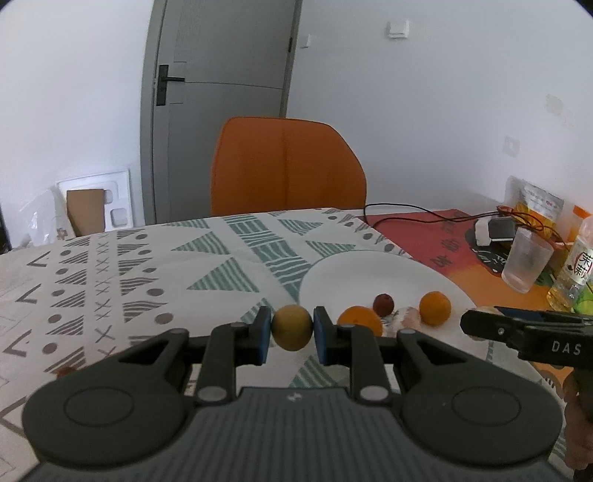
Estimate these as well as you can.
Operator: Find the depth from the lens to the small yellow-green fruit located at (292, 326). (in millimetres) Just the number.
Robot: 126
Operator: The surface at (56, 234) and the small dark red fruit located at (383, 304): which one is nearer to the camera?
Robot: small dark red fruit located at (383, 304)
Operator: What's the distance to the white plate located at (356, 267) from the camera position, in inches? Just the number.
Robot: 12.7
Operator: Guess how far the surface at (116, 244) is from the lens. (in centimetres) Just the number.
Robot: 34.0
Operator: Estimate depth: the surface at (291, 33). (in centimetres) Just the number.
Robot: 134.4
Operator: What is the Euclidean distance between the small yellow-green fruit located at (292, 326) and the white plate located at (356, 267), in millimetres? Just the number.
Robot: 210
